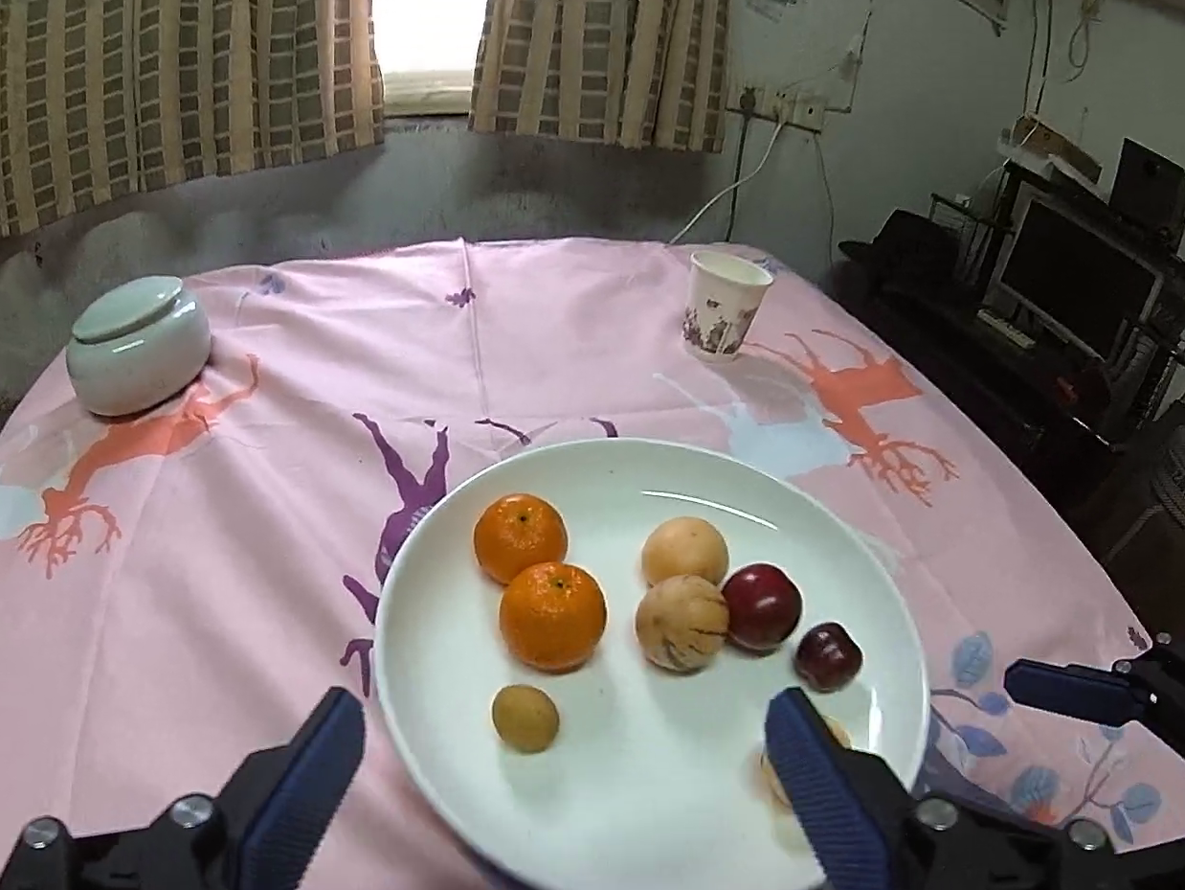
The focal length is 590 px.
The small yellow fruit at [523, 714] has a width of 2.7 cm.
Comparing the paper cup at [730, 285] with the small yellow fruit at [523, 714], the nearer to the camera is the small yellow fruit.
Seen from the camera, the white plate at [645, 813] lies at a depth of 21.5 cm.
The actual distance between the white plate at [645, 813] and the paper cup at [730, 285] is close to 39.2 cm.
